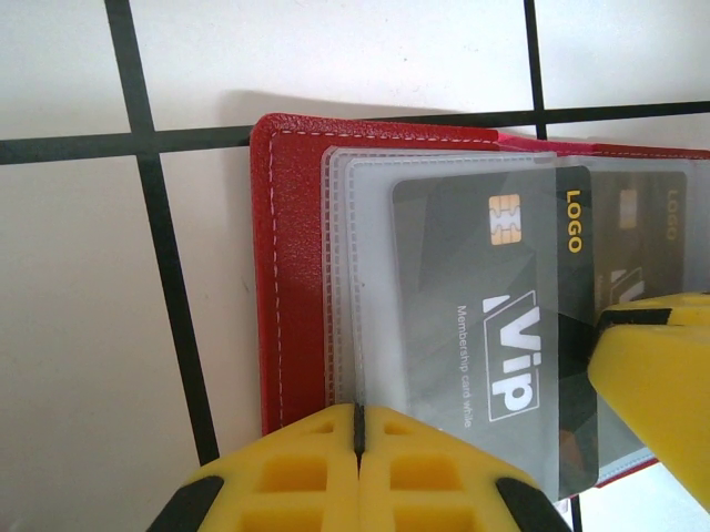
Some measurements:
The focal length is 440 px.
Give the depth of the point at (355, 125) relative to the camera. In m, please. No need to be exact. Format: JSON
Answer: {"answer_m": 0.09}
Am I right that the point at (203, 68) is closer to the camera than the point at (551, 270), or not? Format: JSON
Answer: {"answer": true}
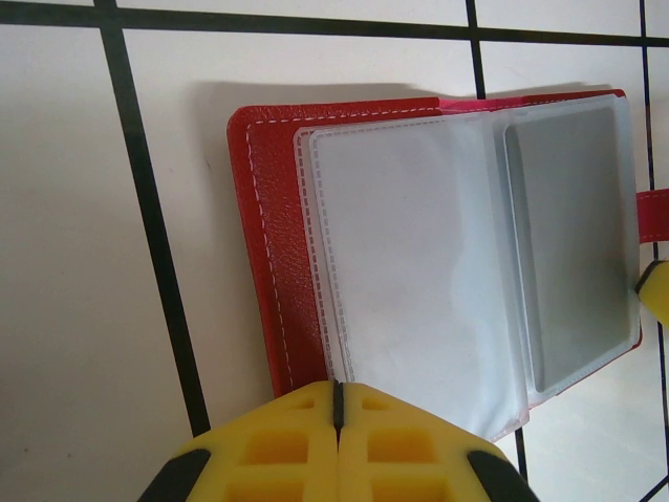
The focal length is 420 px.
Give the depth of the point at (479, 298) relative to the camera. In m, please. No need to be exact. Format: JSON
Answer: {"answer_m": 0.11}
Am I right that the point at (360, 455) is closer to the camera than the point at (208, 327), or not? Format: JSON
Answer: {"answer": true}
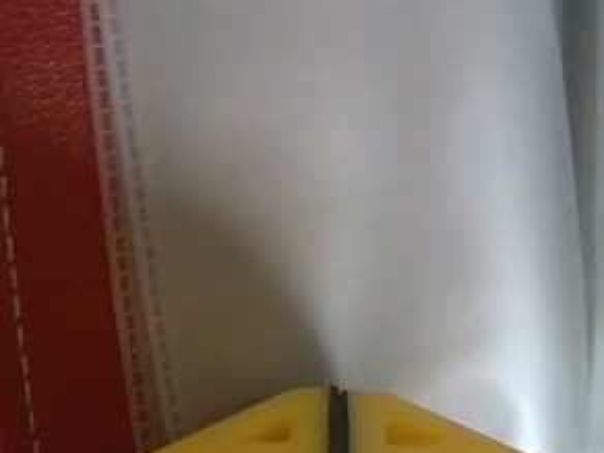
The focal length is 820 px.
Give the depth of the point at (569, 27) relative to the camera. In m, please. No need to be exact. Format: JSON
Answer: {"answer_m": 0.10}
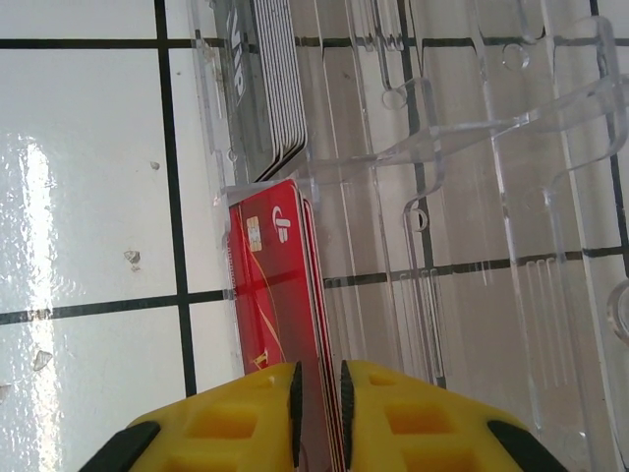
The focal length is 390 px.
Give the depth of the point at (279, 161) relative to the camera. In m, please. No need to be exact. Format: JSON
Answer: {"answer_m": 0.10}
